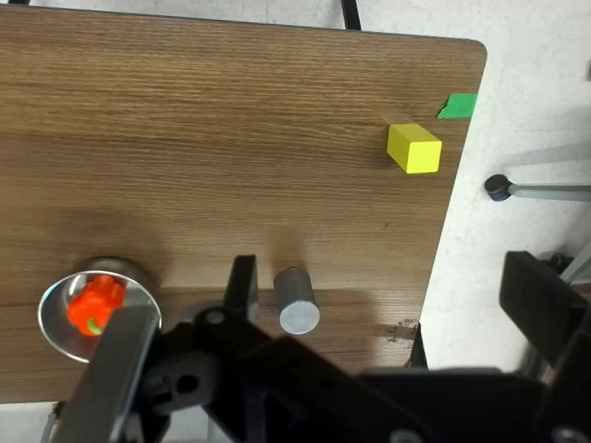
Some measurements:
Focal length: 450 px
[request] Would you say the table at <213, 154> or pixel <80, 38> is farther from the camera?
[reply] table at <213, 154>
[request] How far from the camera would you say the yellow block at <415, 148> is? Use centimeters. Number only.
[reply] 41.4
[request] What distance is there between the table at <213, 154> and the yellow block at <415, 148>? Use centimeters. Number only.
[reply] 19.5
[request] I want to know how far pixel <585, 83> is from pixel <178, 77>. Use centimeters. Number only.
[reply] 117.8
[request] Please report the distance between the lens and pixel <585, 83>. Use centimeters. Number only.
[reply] 117.6
